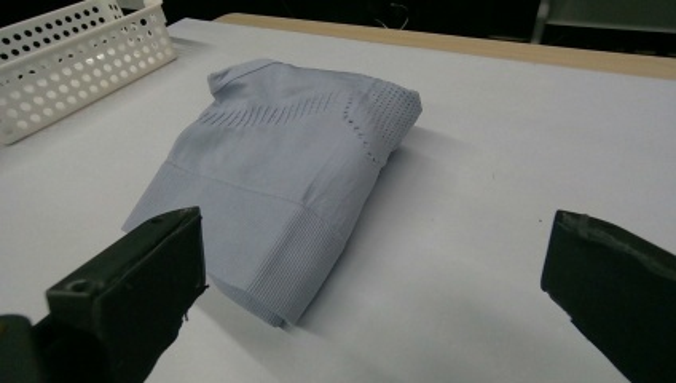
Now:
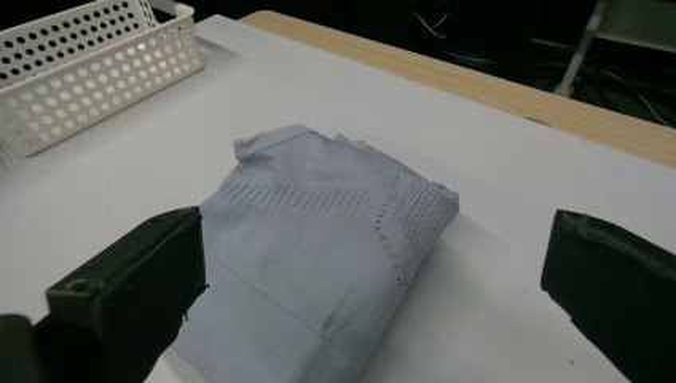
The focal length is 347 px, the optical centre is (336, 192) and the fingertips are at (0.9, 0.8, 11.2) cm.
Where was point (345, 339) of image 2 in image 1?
[324, 207]
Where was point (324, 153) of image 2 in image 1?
[292, 74]
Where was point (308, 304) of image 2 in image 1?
[287, 185]
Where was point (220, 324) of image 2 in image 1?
[208, 217]
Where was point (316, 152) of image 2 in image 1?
[284, 75]
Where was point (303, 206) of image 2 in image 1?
[278, 120]
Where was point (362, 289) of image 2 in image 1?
[336, 164]
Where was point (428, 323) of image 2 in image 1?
[406, 210]
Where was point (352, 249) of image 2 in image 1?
[324, 138]
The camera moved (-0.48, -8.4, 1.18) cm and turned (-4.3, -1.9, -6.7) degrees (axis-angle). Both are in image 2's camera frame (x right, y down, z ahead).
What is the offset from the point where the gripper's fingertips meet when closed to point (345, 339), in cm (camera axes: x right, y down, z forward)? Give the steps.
Same point in image 1: (324, 207)
Lens distortion: small
Without the rotation = (324, 207) rotated by (4.3, 1.9, 6.7) degrees = (335, 180)
Shift in y = 180 − 339 = -159 px
Pixels from centre = 180 − 192 = -12 px
Depth = (focal length × move down − pixels from centre × move ahead) ÷ shift = (347 × (-8.4) − (-12) × 1.18) ÷ (-159) = (-2914.8 − (-14.16)) ÷ (-159) = -2900.64 ÷ (-159) = 18.2 cm
Right of the camera = (x − centre x) × depth ÷ focal length = (345 − 336) × 18.2 ÷ 347 = 0.5 cm
Down from the camera = (y − centre y) × depth ÷ focal length = (339 − 192) × 18.2 ÷ 347 = 7.7 cm
Offset = (right, down, depth) − fingertips = (0.5, 7.7, 18.2) − (0.9, 0.8, 11.2) = (-0.4, 6.9, 7.0) cm
Between the fingers? no
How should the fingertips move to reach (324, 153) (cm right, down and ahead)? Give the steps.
Same point in image 1: (292, 74)
Lens distortion: small
Without the rotation = (292, 74) rotated by (4.3, 1.9, 6.7) degrees = (318, 41)
Shift in y = 41 − 153 = -112 px
Pixels from centre = 41 − 192 = -151 px
Depth = (focal length × move down − pixels from centre × move ahead) ÷ shift = (347 × (-8.4) − (-151) × 1.18) ÷ (-112) = (-2914.8 − (-178.18)) ÷ (-112) = -2736.62 ÷ (-112) = 24.4 cm
Right of the camera = (x − centre x) × depth ÷ focal length = (324 − 336) × 24.4 ÷ 347 = -0.8 cm
Down from the camera = (y − centre y) × depth ÷ focal length = (153 − 192) × 24.4 ÷ 347 = -2.7 cm
Offset = (right, down, depth) − fingertips = (-0.8, -2.7, 24.4) − (0.9, 0.8, 11.2) = (-1.7, -3.5, 13.2) cm
Between the fingers? no
